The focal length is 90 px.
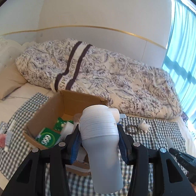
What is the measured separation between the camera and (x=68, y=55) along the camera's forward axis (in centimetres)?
72.6

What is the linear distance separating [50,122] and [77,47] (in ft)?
2.229

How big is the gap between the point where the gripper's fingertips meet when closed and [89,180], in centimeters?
25.5

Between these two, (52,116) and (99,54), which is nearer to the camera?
(52,116)

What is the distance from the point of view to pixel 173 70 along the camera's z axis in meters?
1.112

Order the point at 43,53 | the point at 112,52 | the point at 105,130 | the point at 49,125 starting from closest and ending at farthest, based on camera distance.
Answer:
the point at 105,130, the point at 49,125, the point at 43,53, the point at 112,52

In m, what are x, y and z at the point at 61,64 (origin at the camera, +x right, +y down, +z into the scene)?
(-0.317, -0.295, 0.733)

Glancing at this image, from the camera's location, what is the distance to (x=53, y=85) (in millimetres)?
550

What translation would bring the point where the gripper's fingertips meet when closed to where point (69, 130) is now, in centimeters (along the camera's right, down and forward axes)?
(-10.2, 7.3, 17.7)

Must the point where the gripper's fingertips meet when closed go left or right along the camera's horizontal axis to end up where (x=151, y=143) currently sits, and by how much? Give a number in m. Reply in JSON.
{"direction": "right", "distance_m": 0.276}

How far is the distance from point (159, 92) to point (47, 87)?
0.836 m

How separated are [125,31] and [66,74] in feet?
3.120

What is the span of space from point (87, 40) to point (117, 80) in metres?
0.817

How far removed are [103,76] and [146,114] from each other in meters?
0.424

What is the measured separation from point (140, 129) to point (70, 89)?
1.534ft

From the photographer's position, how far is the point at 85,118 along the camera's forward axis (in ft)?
0.321

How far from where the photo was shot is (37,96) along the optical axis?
0.536 meters

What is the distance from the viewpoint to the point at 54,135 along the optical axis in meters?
0.277

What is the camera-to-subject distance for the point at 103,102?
39.0cm

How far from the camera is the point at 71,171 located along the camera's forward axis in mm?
210

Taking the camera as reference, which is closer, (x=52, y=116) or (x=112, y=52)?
(x=52, y=116)

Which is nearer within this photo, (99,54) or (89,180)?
(89,180)

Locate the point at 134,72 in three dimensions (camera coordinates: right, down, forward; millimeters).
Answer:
(300, -212, 713)

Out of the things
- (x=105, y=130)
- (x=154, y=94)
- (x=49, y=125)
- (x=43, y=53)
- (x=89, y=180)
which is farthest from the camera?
(x=43, y=53)

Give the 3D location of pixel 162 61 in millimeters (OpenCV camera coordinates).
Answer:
(941, -545, 1043)

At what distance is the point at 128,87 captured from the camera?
63.6cm

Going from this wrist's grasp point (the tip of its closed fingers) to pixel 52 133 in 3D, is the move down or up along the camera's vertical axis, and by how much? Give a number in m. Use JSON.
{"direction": "down", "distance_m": 0.078}
